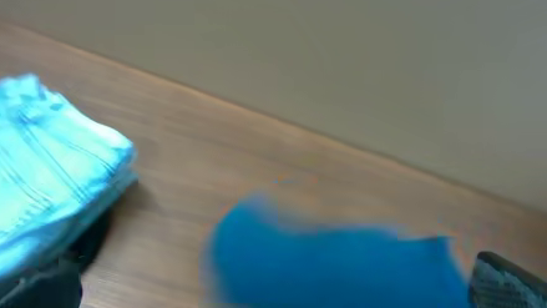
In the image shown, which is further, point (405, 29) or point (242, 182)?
point (242, 182)

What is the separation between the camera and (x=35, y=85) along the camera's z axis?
1.652 ft

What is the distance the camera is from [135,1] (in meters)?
0.57

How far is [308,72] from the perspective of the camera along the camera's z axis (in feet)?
2.06

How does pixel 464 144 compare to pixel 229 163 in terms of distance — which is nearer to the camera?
pixel 229 163

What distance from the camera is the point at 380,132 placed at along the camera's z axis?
705 millimetres

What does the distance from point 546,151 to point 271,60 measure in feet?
1.63

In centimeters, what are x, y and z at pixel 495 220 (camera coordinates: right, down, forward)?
(41.1, 12.2, 74.8)

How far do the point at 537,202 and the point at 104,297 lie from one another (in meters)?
0.79

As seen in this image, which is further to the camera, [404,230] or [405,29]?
[404,230]

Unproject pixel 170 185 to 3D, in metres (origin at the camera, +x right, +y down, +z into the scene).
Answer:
(-0.143, 0.042, 0.565)

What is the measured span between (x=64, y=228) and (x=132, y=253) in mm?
93

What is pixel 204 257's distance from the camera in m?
0.52

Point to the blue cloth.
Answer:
[340, 277]

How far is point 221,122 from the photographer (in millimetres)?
664

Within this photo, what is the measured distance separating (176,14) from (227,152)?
22.0cm

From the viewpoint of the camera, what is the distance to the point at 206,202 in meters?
0.57

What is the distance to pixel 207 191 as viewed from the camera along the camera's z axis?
0.58 m
